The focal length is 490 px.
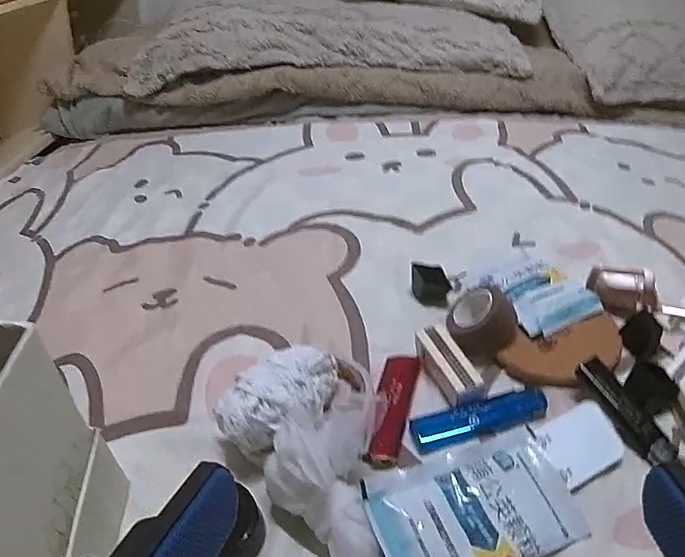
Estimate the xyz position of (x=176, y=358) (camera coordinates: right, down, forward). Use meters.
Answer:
(-0.122, 0.055, 0.338)

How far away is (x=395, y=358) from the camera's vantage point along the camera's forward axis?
30.9 centimetres

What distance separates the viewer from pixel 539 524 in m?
0.194

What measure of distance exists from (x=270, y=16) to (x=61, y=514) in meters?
0.771

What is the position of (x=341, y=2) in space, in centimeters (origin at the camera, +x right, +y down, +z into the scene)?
(-2.4, -50.1, 78.6)

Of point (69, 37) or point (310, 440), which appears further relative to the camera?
point (69, 37)

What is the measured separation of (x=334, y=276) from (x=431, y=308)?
3.57 inches

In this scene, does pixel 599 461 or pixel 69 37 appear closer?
pixel 599 461

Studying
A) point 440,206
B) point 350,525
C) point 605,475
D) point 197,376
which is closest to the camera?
point 350,525

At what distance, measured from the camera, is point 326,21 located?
73.6cm

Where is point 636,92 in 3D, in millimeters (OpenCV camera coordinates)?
(490, -341, 690)

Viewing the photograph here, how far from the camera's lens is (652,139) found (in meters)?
0.617

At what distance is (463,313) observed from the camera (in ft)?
1.010

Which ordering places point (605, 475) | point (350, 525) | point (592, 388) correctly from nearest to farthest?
point (350, 525)
point (605, 475)
point (592, 388)

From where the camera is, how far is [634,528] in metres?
0.186

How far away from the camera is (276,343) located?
34.5cm

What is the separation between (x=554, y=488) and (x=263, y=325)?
0.234 meters

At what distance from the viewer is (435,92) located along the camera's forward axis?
0.722m

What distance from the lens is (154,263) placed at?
440mm

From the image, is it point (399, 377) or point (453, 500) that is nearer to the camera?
point (453, 500)

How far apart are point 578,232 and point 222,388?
340mm

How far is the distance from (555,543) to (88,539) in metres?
0.225

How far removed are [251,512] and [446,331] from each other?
0.162 metres
